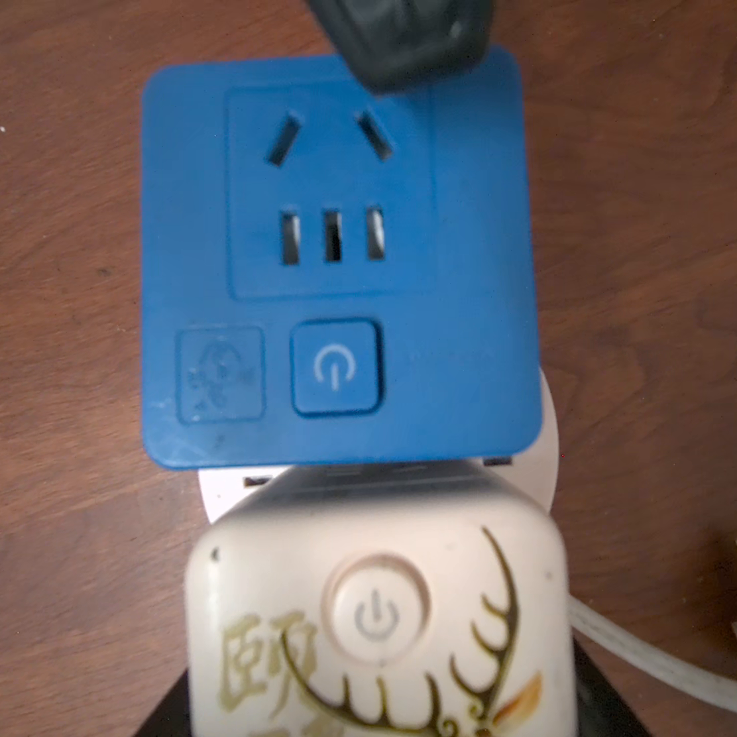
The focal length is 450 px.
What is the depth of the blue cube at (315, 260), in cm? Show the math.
Actual span ~ 6.3 cm
Edges: (142, 269), (531, 251)
Span in the image = sqrt((531 - 142)**2 + (269 - 251)**2) = 389 px
Depth = focal length * actual span / span in the image = 450 * 6.3 / 389 = 7.3 cm
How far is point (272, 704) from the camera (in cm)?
5.9
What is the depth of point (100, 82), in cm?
15.5
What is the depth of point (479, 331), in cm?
6.9
